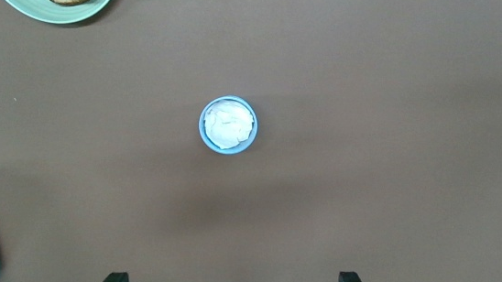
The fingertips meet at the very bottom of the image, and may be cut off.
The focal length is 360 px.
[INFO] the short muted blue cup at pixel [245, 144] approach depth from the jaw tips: 35.0 cm
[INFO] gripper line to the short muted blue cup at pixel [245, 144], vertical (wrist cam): 3.4 cm up
